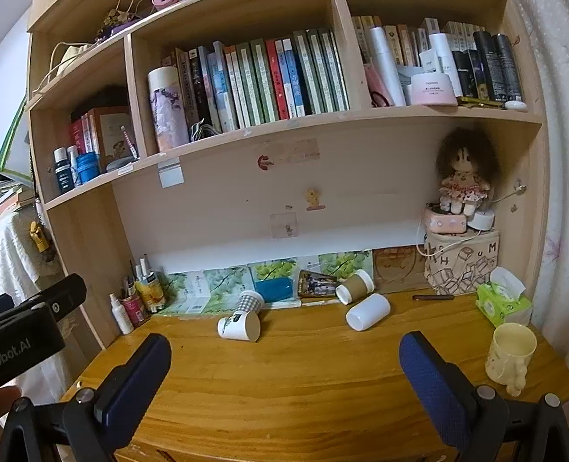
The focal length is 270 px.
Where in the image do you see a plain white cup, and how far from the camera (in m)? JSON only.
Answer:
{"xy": [368, 312], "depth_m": 0.566}

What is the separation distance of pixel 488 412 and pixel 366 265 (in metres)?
0.738

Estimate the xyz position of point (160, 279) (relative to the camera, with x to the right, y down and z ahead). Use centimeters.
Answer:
(-43.0, 16.0, 87.1)

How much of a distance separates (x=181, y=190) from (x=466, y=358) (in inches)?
32.94

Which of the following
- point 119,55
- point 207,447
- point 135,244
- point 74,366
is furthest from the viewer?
point 135,244

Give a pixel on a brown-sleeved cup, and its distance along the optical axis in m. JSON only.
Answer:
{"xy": [355, 287], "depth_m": 0.674}

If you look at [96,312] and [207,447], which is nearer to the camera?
[207,447]

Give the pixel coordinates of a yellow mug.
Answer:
[510,352]

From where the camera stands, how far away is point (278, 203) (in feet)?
2.449

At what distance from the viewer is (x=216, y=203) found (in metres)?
0.769

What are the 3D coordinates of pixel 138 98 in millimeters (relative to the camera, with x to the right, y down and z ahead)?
(-268, -250, 414)

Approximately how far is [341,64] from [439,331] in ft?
1.970

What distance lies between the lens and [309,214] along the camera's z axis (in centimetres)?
74.5

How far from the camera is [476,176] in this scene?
54.7cm

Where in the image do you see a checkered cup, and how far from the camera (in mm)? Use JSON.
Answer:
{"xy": [250, 301], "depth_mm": 685}

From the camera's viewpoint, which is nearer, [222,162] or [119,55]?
[119,55]

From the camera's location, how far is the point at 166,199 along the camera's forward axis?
78.3 centimetres

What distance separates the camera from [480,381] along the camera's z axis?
13.44 inches

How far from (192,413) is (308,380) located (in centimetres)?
23.5

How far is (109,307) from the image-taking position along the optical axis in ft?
2.277

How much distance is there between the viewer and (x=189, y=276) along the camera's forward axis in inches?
33.52
